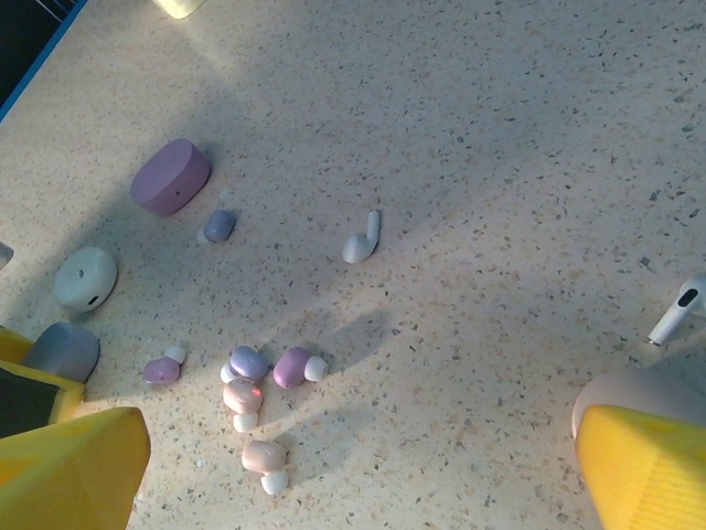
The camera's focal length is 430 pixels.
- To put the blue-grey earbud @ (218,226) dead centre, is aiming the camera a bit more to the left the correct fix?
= yes
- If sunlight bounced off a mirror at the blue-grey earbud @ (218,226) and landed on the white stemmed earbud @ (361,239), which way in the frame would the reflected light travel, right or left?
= right
